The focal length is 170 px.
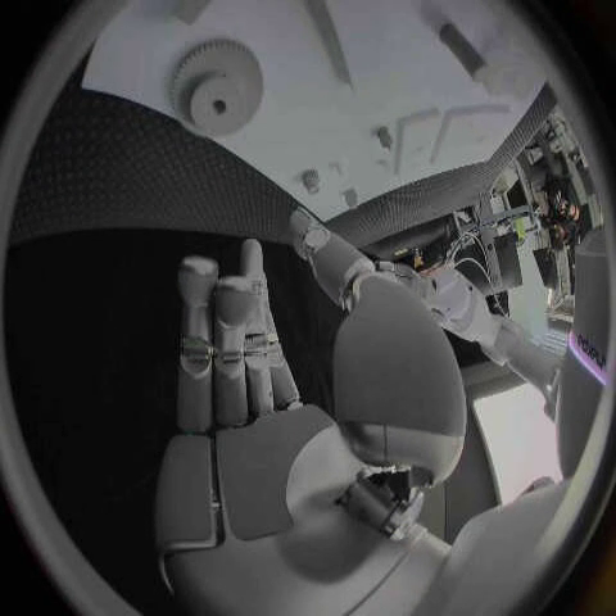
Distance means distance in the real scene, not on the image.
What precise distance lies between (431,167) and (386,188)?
0.092 metres

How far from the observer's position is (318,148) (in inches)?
6.37

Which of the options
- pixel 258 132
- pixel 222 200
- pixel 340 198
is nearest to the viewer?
pixel 258 132

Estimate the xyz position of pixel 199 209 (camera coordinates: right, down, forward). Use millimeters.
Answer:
(-139, -105, 195)

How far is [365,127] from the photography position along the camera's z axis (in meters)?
0.140

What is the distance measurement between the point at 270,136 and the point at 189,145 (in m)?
0.076

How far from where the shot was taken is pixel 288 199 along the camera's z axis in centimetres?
25.4

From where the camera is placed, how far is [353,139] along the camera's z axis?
156 millimetres

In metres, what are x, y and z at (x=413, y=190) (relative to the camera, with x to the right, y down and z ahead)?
(0.246, -0.209, 0.307)

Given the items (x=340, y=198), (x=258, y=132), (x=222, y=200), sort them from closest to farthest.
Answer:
(x=258, y=132) → (x=222, y=200) → (x=340, y=198)

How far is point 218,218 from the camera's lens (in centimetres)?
23.3

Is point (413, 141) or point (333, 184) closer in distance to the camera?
point (413, 141)

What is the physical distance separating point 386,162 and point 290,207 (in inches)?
6.52

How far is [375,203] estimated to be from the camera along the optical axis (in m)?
0.342

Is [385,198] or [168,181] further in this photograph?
[385,198]

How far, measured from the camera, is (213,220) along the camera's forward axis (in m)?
0.231

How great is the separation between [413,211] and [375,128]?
1.299 feet

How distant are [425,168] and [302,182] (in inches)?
8.67

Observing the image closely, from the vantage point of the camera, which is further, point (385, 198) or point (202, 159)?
point (385, 198)

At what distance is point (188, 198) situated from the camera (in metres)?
0.167

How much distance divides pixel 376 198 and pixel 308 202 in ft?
0.523

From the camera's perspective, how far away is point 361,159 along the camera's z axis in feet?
0.631

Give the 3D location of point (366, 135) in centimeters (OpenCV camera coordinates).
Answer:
(7.1, -15.6, 15.1)
